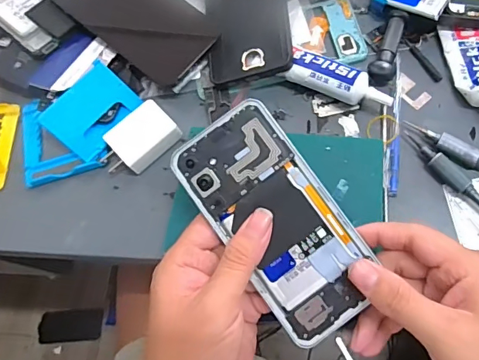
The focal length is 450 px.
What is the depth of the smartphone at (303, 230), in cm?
31.0
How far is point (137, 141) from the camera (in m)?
0.376
